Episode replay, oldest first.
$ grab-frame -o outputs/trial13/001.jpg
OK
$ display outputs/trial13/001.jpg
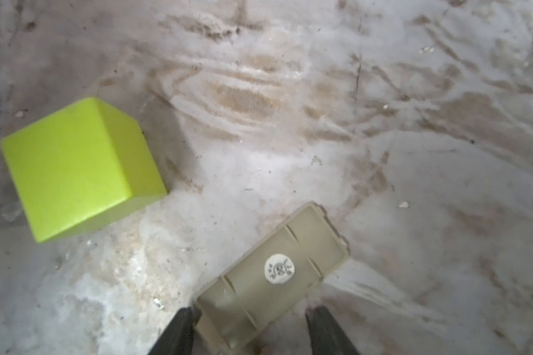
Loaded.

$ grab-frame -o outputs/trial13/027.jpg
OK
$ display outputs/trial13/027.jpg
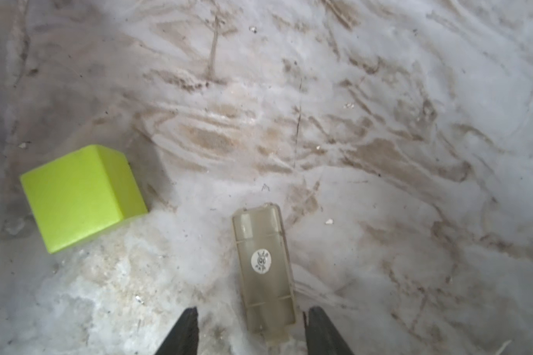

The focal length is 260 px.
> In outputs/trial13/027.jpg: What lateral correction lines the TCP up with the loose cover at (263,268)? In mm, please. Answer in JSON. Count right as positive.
{"right_mm": 7}
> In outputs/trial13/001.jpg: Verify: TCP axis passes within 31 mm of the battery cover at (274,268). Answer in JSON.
{"answer": true}
